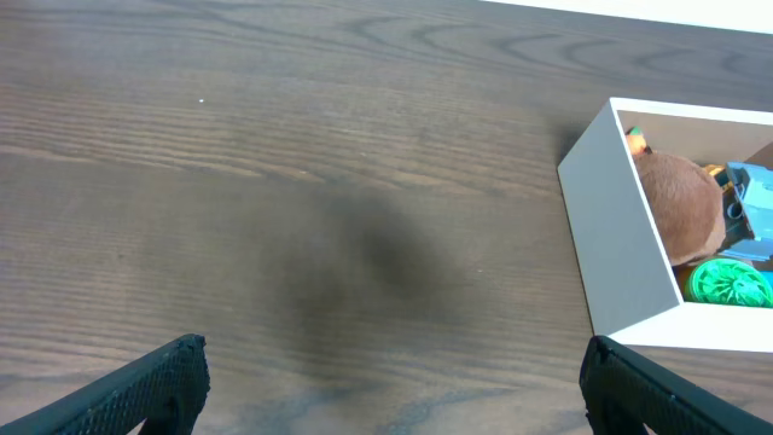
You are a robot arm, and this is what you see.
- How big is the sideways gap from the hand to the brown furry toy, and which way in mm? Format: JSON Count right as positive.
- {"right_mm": 233}
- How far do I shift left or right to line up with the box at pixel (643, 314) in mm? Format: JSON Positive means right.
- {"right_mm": 179}
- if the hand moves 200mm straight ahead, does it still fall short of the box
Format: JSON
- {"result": false}
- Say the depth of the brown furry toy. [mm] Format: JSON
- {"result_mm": 308}
